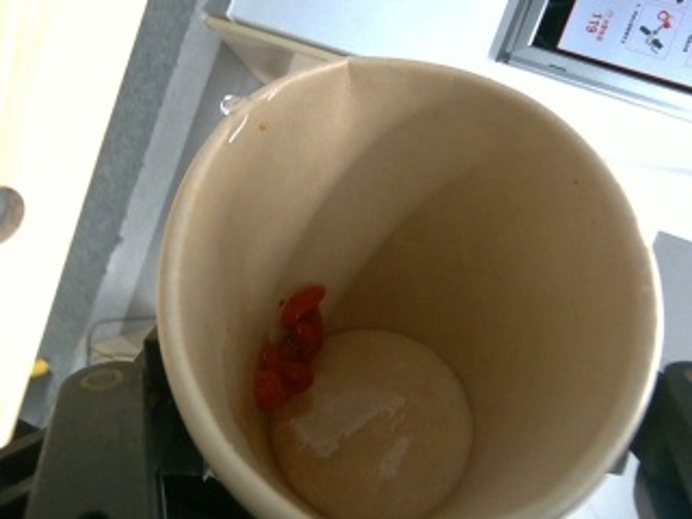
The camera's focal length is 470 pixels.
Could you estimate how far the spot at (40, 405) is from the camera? 1456 mm
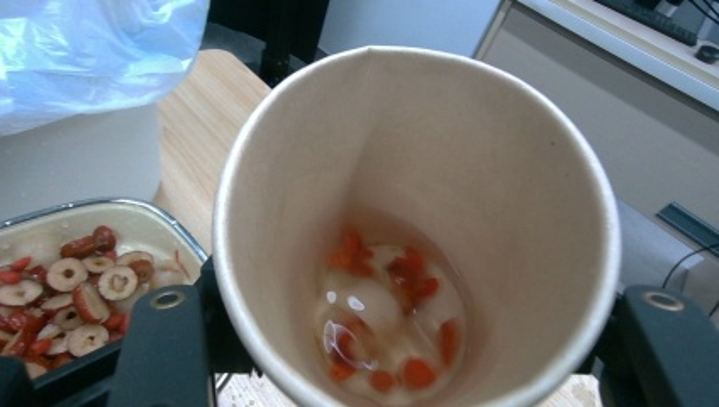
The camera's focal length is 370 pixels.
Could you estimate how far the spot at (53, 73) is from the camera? 170 mm
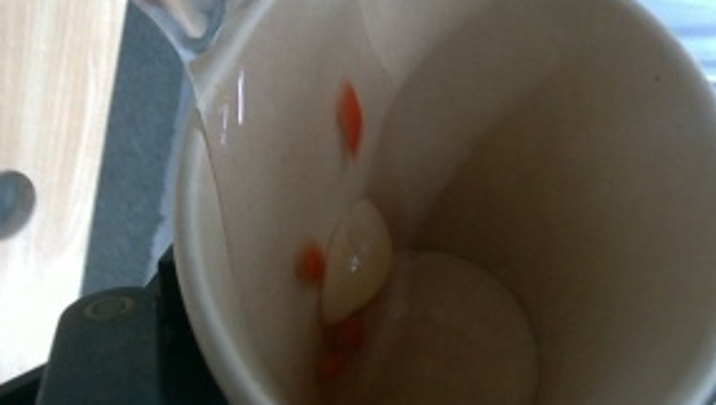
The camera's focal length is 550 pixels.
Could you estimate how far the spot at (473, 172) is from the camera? 146 mm
